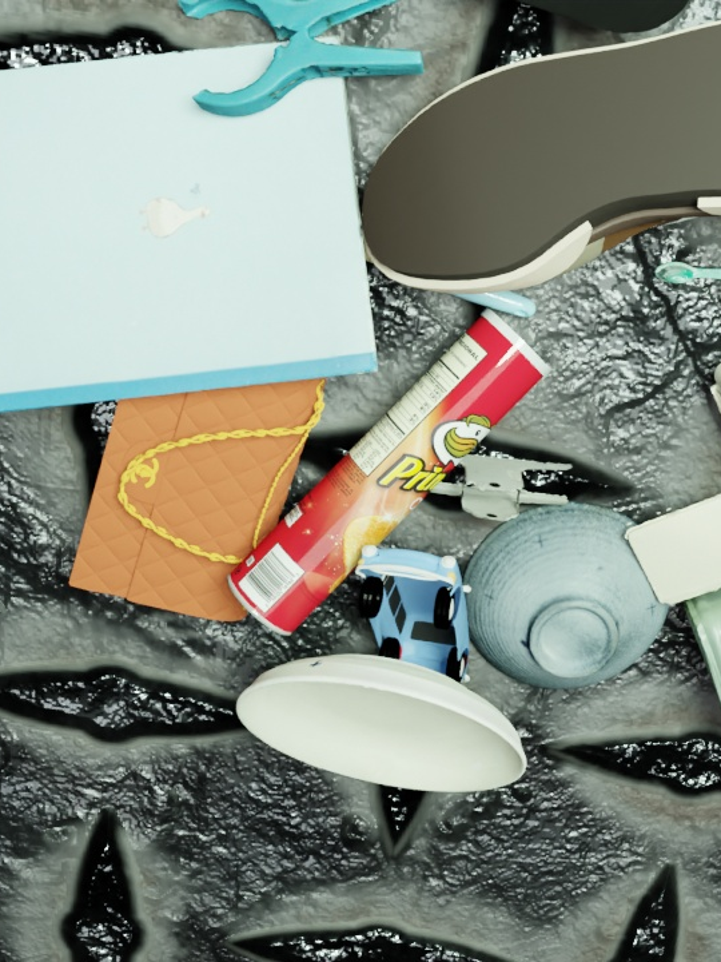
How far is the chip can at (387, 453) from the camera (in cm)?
70.2
